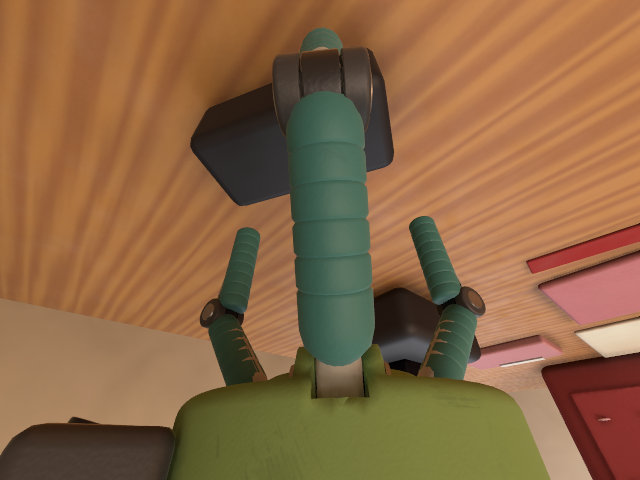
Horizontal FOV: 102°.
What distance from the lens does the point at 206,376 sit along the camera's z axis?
4.890 ft

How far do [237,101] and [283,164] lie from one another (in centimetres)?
5.1

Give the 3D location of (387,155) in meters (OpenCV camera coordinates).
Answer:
(0.042, -0.052, 0.162)

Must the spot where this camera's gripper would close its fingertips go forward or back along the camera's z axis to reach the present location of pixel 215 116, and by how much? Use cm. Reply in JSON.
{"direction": "forward", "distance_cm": 3.4}

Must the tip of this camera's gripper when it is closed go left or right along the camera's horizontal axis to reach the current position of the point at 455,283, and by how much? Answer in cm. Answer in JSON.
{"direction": "right", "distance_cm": 5.6}

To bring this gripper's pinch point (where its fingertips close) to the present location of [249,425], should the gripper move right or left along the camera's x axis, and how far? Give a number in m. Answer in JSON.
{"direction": "left", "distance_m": 0.016}

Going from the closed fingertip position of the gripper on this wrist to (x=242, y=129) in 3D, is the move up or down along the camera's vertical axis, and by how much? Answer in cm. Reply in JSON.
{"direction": "up", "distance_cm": 3.7}

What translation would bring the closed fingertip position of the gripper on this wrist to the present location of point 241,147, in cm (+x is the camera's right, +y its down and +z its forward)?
(-5.2, -3.0, 2.5)

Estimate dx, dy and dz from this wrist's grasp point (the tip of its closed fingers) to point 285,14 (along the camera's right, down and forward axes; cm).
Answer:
(-2.5, -10.1, 1.7)

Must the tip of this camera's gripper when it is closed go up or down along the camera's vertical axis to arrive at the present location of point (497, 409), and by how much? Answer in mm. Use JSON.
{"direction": "down", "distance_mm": 53}

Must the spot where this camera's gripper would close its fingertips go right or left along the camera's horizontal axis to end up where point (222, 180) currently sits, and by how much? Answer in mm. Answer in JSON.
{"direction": "left", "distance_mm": 70}

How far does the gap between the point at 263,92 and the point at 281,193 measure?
0.207 feet

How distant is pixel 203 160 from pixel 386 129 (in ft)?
0.369

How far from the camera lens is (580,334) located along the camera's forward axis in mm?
553

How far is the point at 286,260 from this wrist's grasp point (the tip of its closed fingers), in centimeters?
22.0

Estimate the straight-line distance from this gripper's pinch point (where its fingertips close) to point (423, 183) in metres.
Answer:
0.146

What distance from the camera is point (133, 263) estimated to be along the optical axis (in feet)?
1.114

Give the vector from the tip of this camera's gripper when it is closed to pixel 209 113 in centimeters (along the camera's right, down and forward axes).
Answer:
(-7.8, -5.8, 4.1)

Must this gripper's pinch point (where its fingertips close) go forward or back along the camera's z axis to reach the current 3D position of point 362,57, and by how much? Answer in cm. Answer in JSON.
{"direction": "back", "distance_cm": 8.9}

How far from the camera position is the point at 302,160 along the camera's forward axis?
0.136 feet
